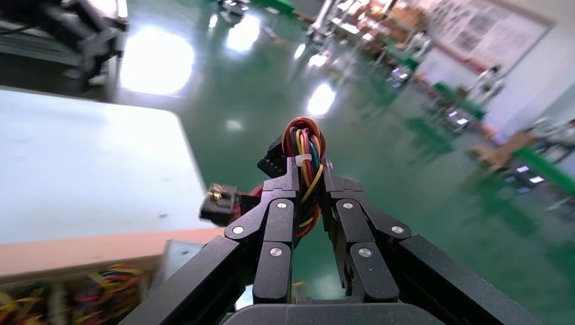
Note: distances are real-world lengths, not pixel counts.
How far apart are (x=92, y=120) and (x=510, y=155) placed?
575.4 cm

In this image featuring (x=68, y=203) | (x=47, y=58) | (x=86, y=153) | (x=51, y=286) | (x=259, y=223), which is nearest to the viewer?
(x=259, y=223)

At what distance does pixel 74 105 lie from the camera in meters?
0.977

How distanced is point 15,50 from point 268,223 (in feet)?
7.384

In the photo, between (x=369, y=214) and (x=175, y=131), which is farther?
(x=175, y=131)

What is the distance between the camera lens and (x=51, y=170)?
762 mm

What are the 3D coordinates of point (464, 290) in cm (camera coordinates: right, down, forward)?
(4.4, 3.2, 7.5)

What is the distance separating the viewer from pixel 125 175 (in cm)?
85.5

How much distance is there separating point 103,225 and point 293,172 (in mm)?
739

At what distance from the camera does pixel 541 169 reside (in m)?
4.539

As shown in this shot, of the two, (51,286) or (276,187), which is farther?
(51,286)

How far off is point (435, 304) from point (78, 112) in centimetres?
116.2

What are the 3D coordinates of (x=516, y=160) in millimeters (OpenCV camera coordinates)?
(3741, -91, 4835)

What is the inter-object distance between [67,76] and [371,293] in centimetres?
210.4

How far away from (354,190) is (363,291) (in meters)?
0.056

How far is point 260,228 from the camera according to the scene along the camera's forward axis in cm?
10.4

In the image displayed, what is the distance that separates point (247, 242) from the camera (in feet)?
0.326

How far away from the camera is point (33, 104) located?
90.4 centimetres

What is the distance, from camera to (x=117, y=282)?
1.217 feet

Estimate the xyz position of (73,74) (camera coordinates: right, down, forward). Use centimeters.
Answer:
(-124.8, -52.9, 169.1)

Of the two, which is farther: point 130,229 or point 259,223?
point 130,229

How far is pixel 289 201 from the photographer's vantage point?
11.7 cm

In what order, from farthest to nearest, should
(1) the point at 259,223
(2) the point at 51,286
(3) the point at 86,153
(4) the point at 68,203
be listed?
(3) the point at 86,153 → (4) the point at 68,203 → (2) the point at 51,286 → (1) the point at 259,223
